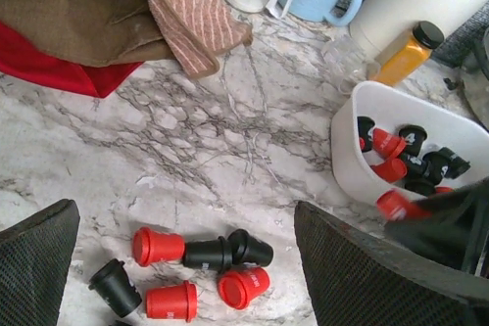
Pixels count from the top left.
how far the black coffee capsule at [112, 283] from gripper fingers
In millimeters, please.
195 mm.
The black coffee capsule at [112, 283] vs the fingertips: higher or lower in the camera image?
Lower.
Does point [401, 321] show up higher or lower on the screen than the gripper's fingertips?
Lower.
